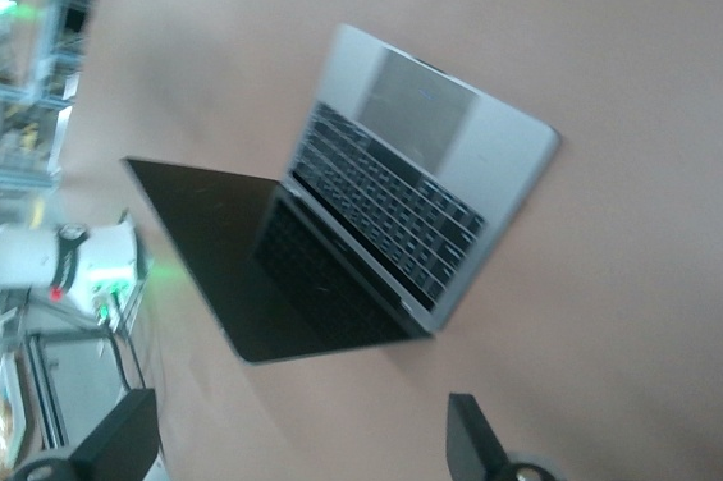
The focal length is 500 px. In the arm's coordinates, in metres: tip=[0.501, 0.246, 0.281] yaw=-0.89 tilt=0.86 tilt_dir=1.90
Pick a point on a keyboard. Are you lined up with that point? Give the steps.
Keyboard: at (420, 232)
Spot straight below the gripper: (612, 343)
Gap right in the picture: about -0.162 m
Gap up in the picture: about 0.097 m
Picture right, in the arm's axes = (cos(yaw), sin(yaw)) = (cos(-0.89), sin(-0.89)) = (0.629, -0.777)
Picture up, in the arm's axes = (-sin(yaw), cos(yaw)) = (0.777, 0.629)
Move = gap right * picture right + gap up * picture up = -0.162 * (0.629, -0.777) + 0.097 * (0.777, 0.629) = (-0.027, 0.187) m
Goal = tip + move = (0.501, 0.246) + (-0.027, 0.187) = (0.474, 0.433) m
Length of the move = sqrt((-0.027)^2 + 0.187^2) = 0.189 m
Lined up (within 0.02 m)? 0.189 >= 0.02, so no
